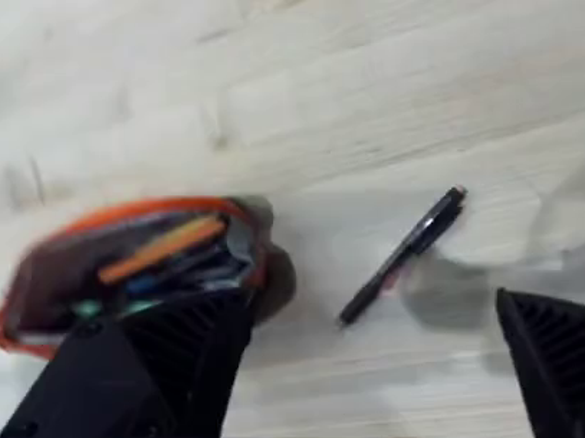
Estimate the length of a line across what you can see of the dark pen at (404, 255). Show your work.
True size ~ 13.6 cm
Opposite edges: (340, 325), (465, 190)
Size in the image = sqrt((465 - 340)**2 + (325 - 190)**2) = 184 px
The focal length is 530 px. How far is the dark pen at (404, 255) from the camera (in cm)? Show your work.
Depth = focal length * true size / size in the image = 530 * 13.6 / 184 = 39.2 cm
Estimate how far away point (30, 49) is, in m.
0.482
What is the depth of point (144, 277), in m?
0.411
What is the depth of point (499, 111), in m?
0.357
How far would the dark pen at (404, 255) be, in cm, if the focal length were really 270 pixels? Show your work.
Depth = focal length * true size / size in the image = 270 * 13.6 / 184 = 20.0 cm
